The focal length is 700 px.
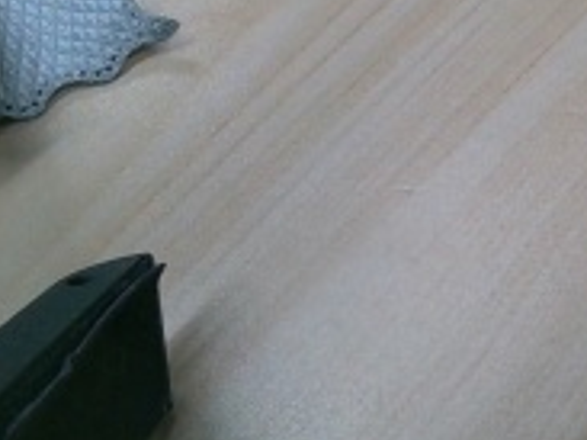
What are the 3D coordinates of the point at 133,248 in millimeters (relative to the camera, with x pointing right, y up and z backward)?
(-25, -5, -116)

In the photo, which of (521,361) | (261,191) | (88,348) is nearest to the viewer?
(88,348)

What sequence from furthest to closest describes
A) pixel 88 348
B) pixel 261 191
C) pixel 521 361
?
pixel 261 191 > pixel 521 361 > pixel 88 348

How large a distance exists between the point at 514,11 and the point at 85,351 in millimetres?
103

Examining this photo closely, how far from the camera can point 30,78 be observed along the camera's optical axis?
13.4 cm

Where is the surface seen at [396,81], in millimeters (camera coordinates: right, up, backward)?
(19, 25, -127)

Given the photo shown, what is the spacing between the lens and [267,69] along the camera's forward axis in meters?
0.132

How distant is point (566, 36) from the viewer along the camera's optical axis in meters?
0.128

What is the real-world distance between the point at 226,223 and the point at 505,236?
4.5cm

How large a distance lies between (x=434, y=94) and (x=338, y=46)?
2.1 centimetres

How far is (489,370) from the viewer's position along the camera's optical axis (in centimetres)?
9.8

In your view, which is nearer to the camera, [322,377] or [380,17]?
[322,377]

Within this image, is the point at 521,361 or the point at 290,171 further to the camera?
the point at 290,171

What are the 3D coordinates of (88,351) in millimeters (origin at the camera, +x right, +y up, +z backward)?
(-20, -13, -73)

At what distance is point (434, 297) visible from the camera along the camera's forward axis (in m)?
0.105

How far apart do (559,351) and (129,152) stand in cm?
7.9

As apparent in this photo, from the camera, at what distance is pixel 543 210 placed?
0.110m

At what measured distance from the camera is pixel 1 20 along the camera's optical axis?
0.140m

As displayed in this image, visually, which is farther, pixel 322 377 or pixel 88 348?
pixel 322 377

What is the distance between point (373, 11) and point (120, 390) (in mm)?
90

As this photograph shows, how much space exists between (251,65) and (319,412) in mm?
67

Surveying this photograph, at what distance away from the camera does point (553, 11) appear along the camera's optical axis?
131 millimetres

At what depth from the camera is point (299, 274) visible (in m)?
0.110
